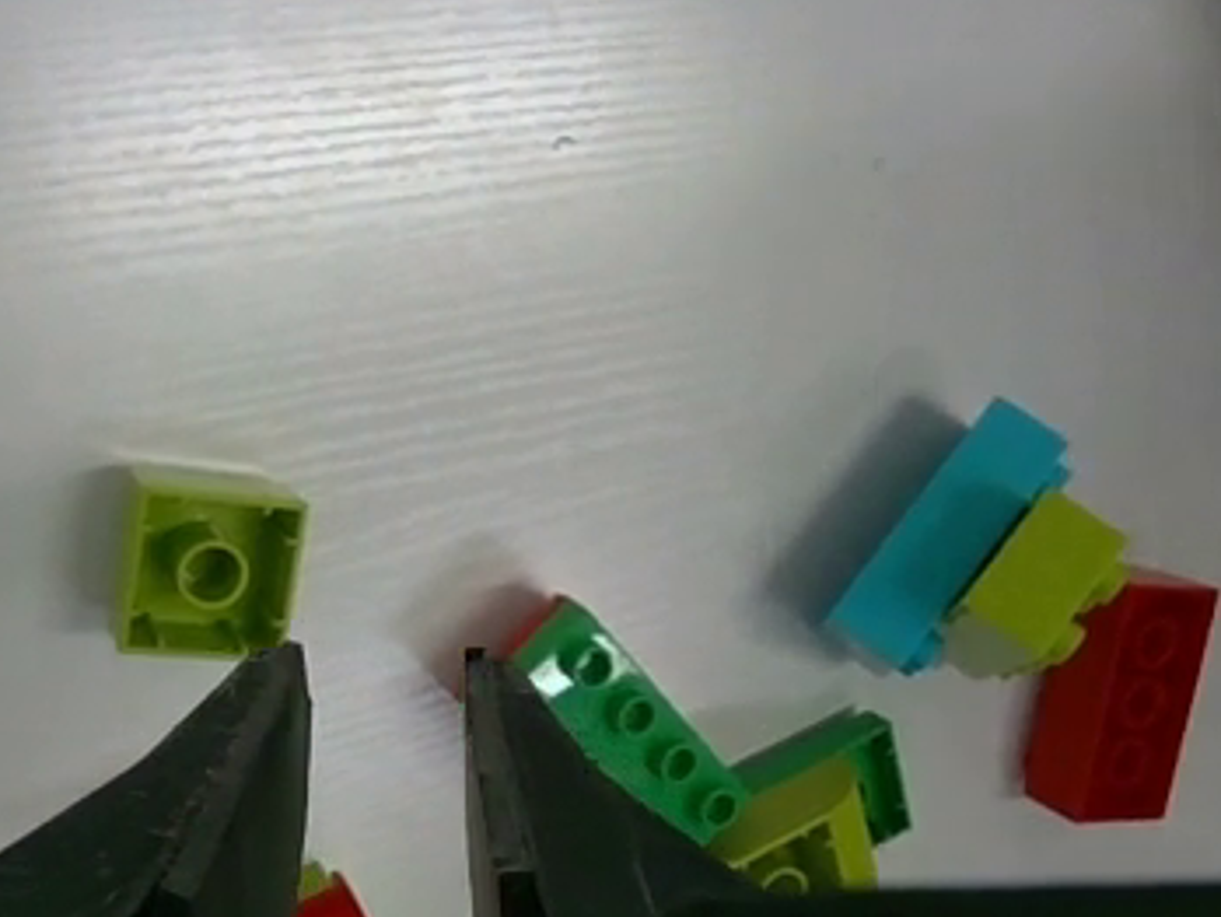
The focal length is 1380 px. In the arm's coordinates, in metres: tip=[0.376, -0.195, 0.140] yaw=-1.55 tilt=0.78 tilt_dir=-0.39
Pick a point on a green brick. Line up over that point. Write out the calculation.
Green brick: at (215, 540)
Spot straight below the gripper: (183, 514)
Gap right in the image ≈ 0.005 m
Gap up in the image ≈ -0.004 m
Image right, in the arm's axes = (cos(yaw), sin(yaw)) = (cos(-1.55), sin(-1.55)) = (0.021, -1.000)
Image up, in the arm's axes = (-sin(yaw), cos(yaw)) = (1.000, 0.021)
Move = gap right × image right + gap up × image up = 0.005 × (0.021, -1.000) + (-0.004) × (1.000, 0.021) = (-0.004, -0.005) m
Goal = tip + move = (0.376, -0.195) + (-0.004, -0.005) = (0.372, -0.200) m
Distance to move = √((-0.004)² + (-0.005)²) = 0.006 m
Already lined up (within 0.02 m)? 0.006 < 0.02, so yes
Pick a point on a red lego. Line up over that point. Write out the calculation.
Red lego: at (1110, 719)
Spot straight below the gripper: (183, 514)
Gap right in the image ≈ 0.234 m
Gap up in the image ≈ -0.069 m
Image right, in the arm's axes = (cos(yaw), sin(yaw)) = (cos(-1.55), sin(-1.55)) = (0.021, -1.000)
Image up, in the arm's axes = (-sin(yaw), cos(yaw)) = (1.000, 0.021)
Move = gap right × image right + gap up × image up = 0.234 × (0.021, -1.000) + (-0.069) × (1.000, 0.021) = (-0.064, -0.235) m
Goal = tip + move = (0.376, -0.195) + (-0.064, -0.235) = (0.312, -0.430) m
Distance to move = √((-0.064)² + (-0.235)²) = 0.244 m
Already lined up (within 0.02 m)? 0.244 ≥ 0.02, so no
